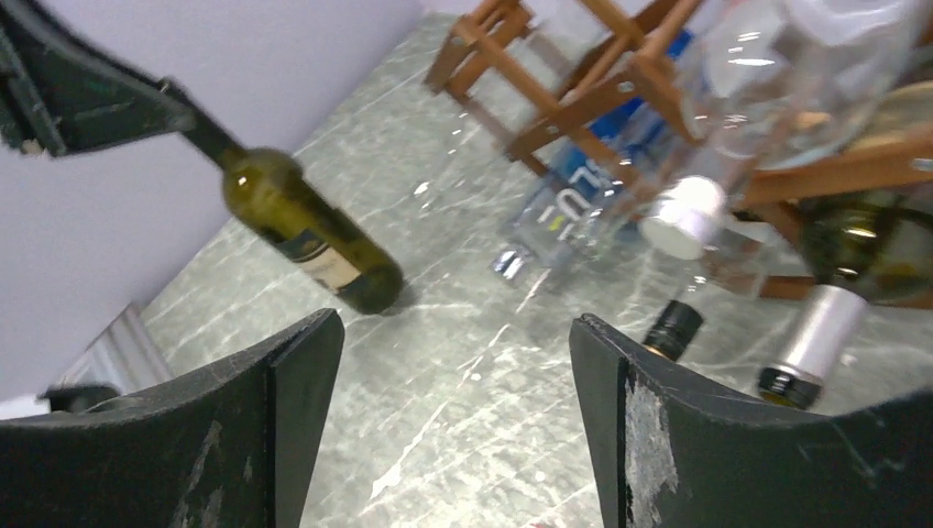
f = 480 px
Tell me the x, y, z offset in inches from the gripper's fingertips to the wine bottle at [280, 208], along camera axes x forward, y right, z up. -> (10.2, -6.3, 2.5)
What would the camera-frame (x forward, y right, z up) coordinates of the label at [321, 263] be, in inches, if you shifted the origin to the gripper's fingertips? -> (12.0, -5.5, 0.7)
